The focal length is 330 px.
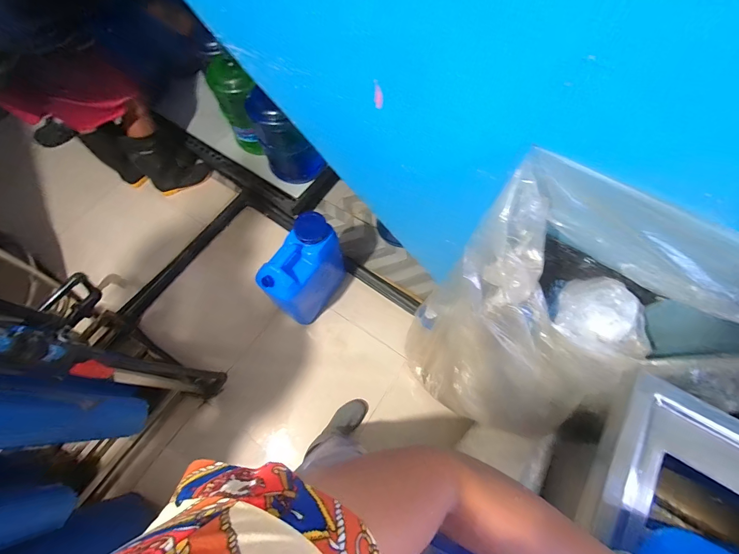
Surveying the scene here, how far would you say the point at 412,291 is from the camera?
1.559m

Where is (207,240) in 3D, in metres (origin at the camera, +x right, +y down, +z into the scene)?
(-0.829, -0.185, 1.688)

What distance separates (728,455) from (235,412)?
147.4cm

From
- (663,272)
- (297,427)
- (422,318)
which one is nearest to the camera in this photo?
(663,272)

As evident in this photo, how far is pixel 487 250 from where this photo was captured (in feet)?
1.946

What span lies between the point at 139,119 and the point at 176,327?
0.952m

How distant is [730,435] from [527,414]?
0.989 ft

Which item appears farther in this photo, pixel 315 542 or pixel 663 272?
pixel 663 272

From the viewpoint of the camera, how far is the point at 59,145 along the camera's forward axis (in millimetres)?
1925

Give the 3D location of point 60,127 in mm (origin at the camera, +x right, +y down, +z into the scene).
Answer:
(-1852, -897, 1979)

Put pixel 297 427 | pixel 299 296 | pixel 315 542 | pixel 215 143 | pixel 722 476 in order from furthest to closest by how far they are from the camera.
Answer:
pixel 215 143, pixel 297 427, pixel 299 296, pixel 722 476, pixel 315 542

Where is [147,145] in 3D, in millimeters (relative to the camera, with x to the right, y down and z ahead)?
(-1054, -624, 1567)

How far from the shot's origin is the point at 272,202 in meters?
1.628

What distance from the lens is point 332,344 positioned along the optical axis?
1463 millimetres

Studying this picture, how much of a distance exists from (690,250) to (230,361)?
4.969 feet

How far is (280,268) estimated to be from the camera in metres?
1.147

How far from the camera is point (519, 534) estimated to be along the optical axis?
29.3cm

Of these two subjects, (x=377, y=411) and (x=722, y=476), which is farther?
(x=377, y=411)

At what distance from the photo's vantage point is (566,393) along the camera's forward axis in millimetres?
676

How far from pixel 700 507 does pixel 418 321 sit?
2.463ft

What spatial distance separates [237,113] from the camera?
1448 mm

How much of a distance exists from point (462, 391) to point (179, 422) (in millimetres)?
1161

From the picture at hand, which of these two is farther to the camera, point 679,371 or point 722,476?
point 679,371
